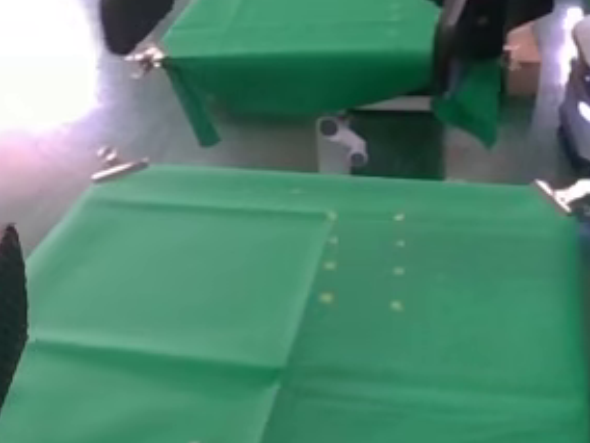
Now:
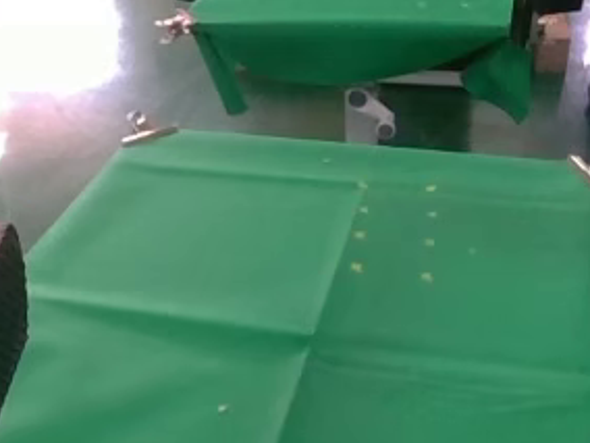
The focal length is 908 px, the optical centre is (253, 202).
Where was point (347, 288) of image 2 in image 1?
[319, 318]
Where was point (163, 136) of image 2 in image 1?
[133, 171]
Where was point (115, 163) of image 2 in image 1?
[85, 199]
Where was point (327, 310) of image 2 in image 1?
[298, 342]
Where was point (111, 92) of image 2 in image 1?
[88, 125]
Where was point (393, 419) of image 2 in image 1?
out of view
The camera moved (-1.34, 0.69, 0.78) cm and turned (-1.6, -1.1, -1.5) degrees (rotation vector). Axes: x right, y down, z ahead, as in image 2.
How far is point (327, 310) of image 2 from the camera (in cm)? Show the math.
Same point in image 1: (298, 342)
Lens distortion: small
Without the rotation = (298, 342) rotated by (1.6, 1.1, 1.5) degrees = (312, 318)
Shift in x = 312 - 327 = -15 px
Pixels from centre = 312 - 253 = 59 px
Depth = (focal length * move right - pixels from centre * move ahead) / shift = (908 * (-1.34) - 59 * 0.78) / (-15) = (-1216.72 - 46.02) / (-15) = -1262.74 / (-15) = 84.2 cm
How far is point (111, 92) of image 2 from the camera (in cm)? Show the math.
Same point in image 1: (88, 125)
Lens distortion: small
Without the rotation = (88, 125) rotated by (1.6, 1.1, 1.5) degrees = (108, 96)
Shift in y = 96 - 92 = 4 px, too small to triangulate
Depth by eye: about 262.0 cm
